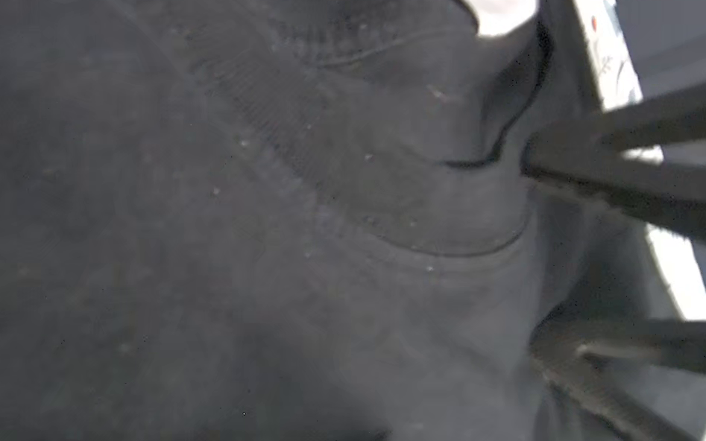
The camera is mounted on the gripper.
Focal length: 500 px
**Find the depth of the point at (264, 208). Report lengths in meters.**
About 0.094 m

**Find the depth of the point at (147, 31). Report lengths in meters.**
About 0.082 m

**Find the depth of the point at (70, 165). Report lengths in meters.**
About 0.071 m

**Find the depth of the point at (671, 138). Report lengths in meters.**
About 0.118 m

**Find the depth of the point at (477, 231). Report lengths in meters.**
About 0.136 m

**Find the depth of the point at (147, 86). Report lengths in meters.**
About 0.078 m

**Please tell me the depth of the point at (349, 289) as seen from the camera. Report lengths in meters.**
About 0.107 m

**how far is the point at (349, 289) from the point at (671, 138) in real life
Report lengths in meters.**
About 0.075 m

